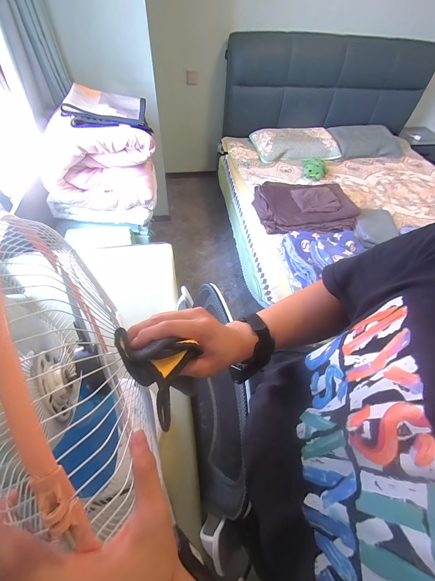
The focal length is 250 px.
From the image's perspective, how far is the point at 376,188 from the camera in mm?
1789

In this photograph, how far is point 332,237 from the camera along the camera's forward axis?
1.31 m

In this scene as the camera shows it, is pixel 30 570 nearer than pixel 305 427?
Yes

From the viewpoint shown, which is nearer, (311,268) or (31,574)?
(31,574)

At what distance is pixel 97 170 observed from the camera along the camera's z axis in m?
1.11

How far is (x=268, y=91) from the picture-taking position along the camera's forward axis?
172.9cm

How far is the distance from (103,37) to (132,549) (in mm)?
1845

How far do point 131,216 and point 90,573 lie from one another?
1.34 metres

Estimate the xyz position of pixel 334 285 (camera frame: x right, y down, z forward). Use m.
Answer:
(0.169, -0.007, 0.357)

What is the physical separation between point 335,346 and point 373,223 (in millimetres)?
1502

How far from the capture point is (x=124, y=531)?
176 millimetres

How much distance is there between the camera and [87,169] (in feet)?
3.60

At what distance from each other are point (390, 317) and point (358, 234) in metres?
1.36

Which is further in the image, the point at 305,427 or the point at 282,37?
the point at 282,37

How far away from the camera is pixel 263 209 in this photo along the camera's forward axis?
1.45 metres

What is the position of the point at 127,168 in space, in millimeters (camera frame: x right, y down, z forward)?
(-416, -562, 1143)

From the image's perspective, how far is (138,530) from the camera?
17.9 centimetres

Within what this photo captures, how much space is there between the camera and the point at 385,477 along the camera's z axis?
18.0 cm

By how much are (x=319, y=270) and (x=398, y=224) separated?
75.3cm

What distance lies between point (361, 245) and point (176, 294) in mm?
1051

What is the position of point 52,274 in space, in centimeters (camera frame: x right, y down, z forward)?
(-23.4, -2.2, 35.1)

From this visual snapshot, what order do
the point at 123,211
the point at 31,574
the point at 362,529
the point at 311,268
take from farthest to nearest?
1. the point at 123,211
2. the point at 311,268
3. the point at 362,529
4. the point at 31,574

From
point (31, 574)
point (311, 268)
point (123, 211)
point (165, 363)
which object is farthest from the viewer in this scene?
point (123, 211)
